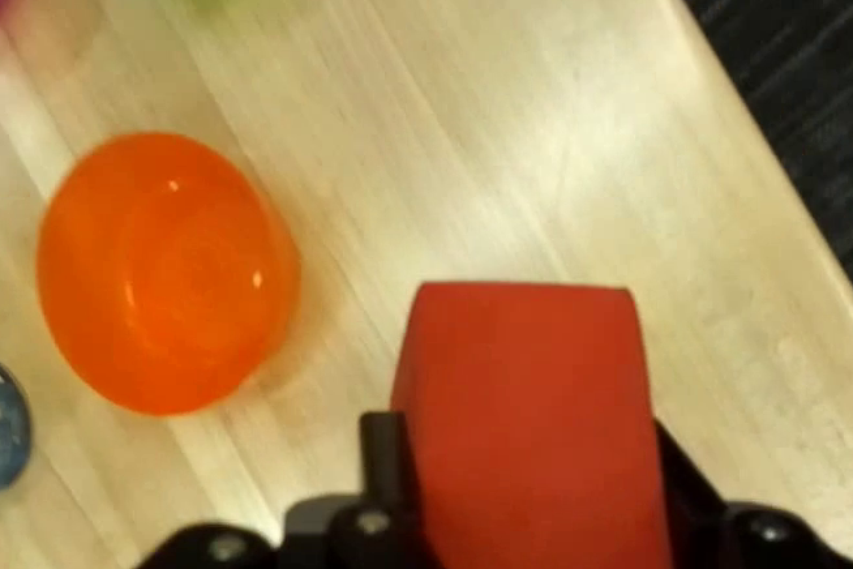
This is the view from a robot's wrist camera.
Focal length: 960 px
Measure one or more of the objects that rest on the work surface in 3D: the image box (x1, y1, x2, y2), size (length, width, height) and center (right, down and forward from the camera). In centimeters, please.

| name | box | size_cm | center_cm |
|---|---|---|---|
| orange bowl | [37, 133, 300, 415] | [11.7, 11.6, 3.8] | [-11.9, -0.5, 43.8] |

